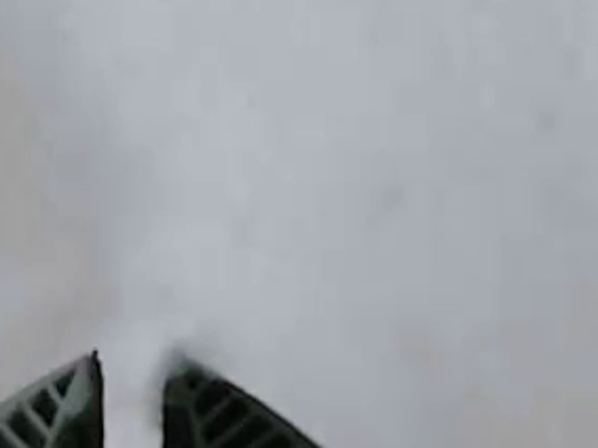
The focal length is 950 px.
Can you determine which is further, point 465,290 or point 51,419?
point 465,290

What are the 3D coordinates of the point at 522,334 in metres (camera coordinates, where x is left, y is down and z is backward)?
(-0.034, 0.017, -0.152)

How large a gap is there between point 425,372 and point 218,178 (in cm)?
4.4

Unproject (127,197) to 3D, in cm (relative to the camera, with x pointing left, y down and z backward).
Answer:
(2.5, -0.4, -14.0)

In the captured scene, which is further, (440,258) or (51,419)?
(440,258)

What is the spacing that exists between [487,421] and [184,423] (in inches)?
2.13

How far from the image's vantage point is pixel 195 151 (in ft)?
0.462

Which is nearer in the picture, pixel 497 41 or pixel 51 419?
pixel 51 419

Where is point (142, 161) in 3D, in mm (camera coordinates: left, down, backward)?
(23, -9, -140)

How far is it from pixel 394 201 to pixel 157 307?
0.128ft

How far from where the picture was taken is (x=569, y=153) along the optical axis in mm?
150

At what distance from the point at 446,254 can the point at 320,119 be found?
2.8 centimetres

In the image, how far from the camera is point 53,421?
0.114m

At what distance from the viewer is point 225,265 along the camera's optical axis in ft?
0.470

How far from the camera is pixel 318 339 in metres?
0.147

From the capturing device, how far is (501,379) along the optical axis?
152 mm

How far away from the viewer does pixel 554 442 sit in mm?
155

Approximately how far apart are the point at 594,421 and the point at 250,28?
80 millimetres

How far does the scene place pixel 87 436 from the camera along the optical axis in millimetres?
118

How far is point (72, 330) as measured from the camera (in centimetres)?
14.0

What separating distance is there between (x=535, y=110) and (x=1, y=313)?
0.085 m
